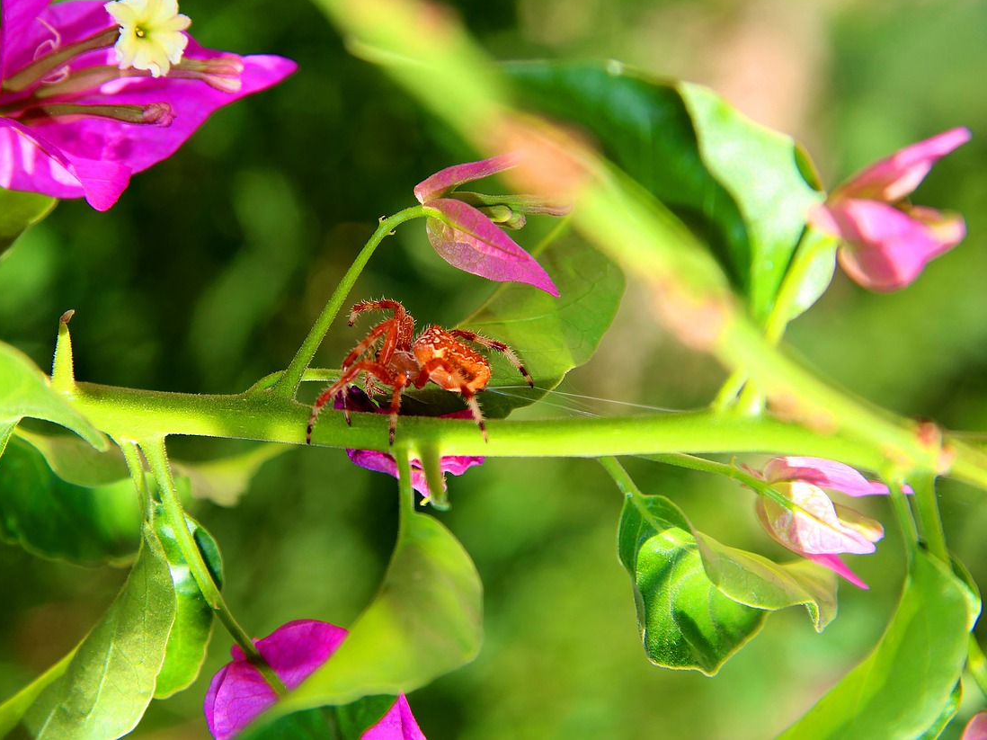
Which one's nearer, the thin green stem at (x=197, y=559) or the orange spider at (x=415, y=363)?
The thin green stem is closest.
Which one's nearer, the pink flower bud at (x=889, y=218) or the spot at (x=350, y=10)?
The spot at (x=350, y=10) is closest.
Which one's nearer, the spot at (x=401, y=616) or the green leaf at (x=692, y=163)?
The spot at (x=401, y=616) is closest.
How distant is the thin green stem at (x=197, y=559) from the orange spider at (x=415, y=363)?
It comes to 3.9 cm.
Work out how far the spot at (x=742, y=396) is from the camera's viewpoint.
Somewhere near 13.8 cm.
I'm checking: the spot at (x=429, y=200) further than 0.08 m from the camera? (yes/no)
Yes
